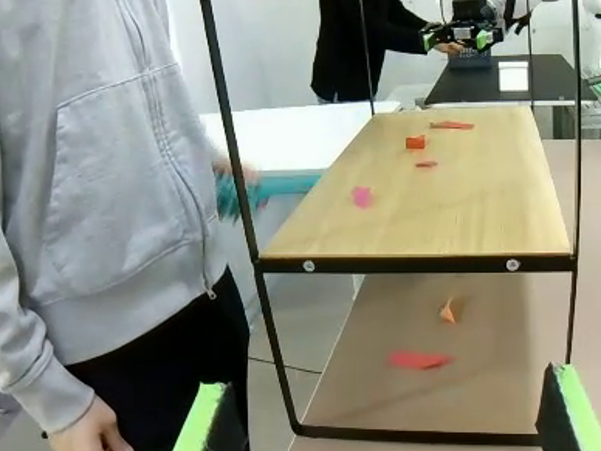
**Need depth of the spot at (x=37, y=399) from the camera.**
about 49.6 cm

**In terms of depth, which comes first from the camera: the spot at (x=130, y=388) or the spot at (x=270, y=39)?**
the spot at (x=130, y=388)

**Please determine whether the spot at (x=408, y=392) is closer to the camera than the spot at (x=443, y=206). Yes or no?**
no

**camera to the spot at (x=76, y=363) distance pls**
about 57.2 cm

